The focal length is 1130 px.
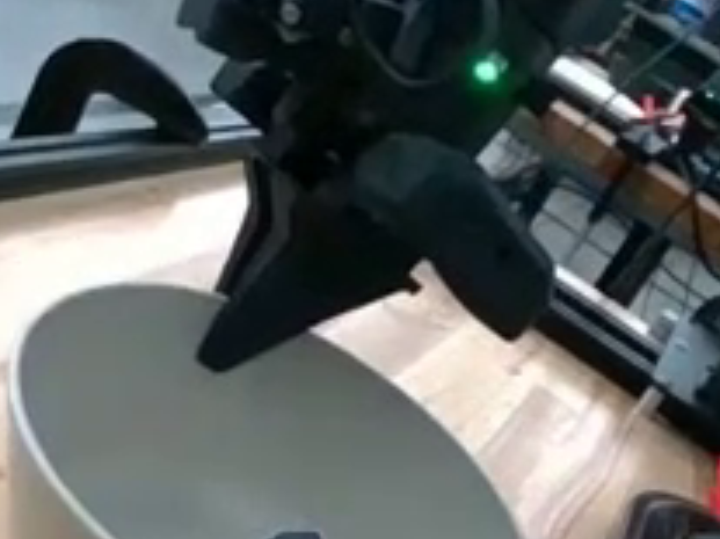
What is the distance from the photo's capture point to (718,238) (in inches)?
67.98

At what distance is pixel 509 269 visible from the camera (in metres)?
0.324

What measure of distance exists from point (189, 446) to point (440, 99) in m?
0.148

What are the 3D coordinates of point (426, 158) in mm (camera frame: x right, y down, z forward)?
(19, -30, 322)

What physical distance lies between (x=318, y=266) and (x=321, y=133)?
43 millimetres

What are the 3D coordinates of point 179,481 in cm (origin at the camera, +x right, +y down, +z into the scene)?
(-6.3, 7.4, 39.1)

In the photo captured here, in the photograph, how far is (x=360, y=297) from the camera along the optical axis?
0.390 metres

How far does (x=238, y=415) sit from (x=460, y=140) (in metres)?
0.124

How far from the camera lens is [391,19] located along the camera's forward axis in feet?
1.184

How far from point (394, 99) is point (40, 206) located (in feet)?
0.835

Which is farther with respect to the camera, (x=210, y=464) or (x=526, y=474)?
(x=526, y=474)

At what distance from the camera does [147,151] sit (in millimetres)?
653

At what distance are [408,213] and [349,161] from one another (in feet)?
0.232

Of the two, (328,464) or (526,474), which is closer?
(328,464)

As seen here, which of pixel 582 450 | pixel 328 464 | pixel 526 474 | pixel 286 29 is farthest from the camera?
pixel 582 450

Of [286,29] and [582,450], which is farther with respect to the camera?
[582,450]

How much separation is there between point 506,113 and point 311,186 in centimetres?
6.8

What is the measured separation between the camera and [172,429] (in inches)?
15.56

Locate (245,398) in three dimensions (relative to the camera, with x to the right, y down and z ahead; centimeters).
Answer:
(-4.0, 4.6, 40.1)

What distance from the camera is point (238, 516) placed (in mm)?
392

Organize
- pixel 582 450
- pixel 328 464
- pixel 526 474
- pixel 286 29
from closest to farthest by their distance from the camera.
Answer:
pixel 286 29 < pixel 328 464 < pixel 526 474 < pixel 582 450

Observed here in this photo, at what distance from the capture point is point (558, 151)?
6.034 feet

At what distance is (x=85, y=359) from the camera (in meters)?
0.363
